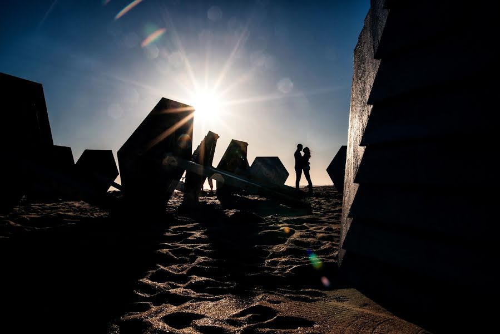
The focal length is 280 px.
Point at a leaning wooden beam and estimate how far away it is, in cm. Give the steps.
Pixel: (238, 181)
Edges: (165, 159), (307, 205)
Apparent size = √((307 − 165)² + (205 − 159)²) = 149 px
Physical size ≈ 262.0 cm
Distance from the camera = focal length × physical size / apparent size = 280 × 262.0 / 149 = 492.3 cm
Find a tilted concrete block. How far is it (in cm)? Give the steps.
Pixel: (155, 153)
Edges: (136, 205), (177, 102)
Apparent size = √((177 − 136)² + (205 − 102)²) = 111 px
Physical size ≈ 180.6 cm
Distance from the camera = focal length × physical size / apparent size = 280 × 180.6 / 111 = 455.6 cm
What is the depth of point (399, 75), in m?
2.139
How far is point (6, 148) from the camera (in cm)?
373.9
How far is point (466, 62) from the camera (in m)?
1.958
